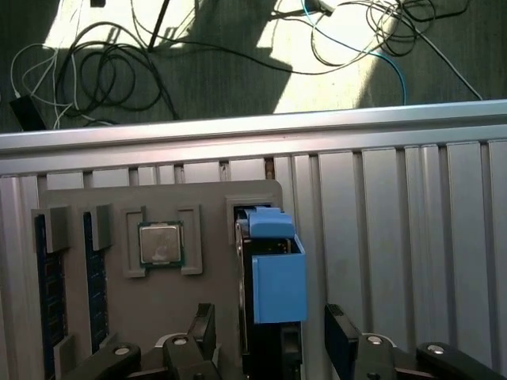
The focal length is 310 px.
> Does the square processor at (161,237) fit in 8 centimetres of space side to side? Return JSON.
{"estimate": true}
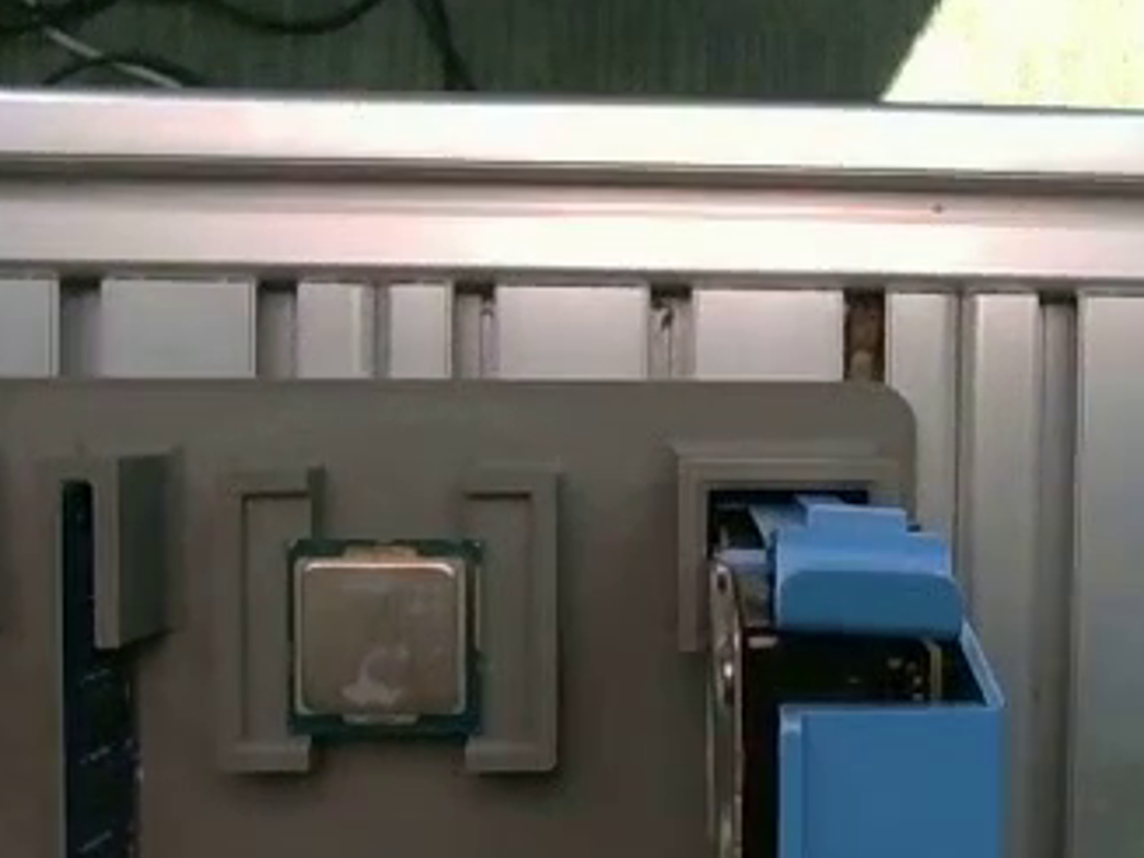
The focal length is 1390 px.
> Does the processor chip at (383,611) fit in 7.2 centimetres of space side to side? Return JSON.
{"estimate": true}
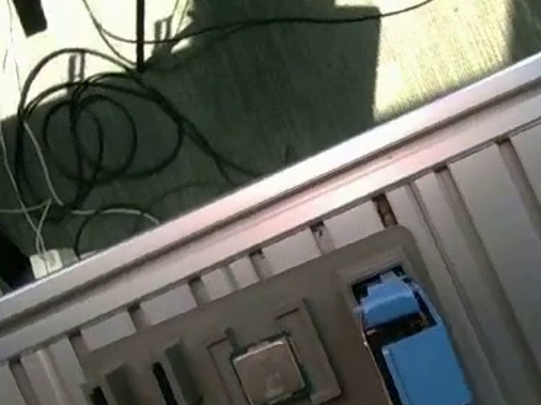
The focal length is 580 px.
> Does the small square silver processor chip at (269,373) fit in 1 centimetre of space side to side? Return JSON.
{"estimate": false}
